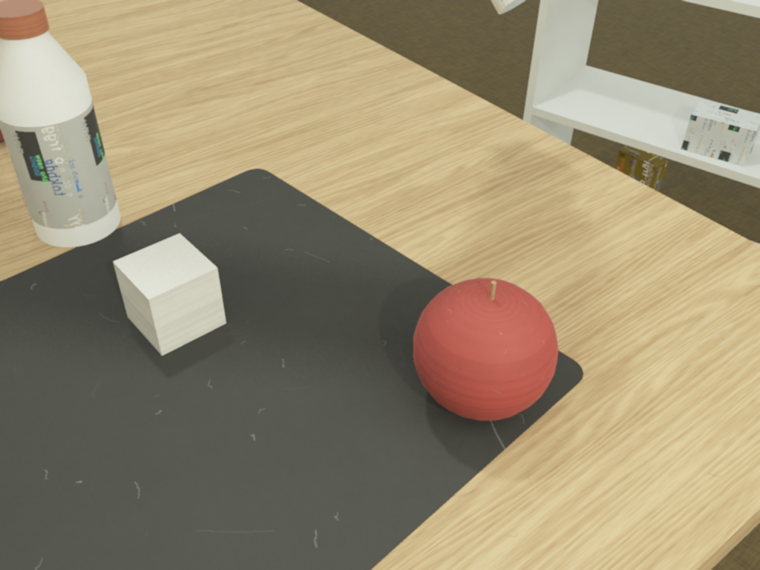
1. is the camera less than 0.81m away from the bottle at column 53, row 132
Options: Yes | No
Yes
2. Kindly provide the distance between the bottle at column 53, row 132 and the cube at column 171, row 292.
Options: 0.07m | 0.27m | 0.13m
0.13m
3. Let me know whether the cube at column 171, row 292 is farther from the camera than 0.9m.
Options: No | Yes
No
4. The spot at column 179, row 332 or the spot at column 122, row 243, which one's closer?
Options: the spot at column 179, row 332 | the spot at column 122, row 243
the spot at column 179, row 332
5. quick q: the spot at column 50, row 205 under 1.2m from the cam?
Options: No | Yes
Yes
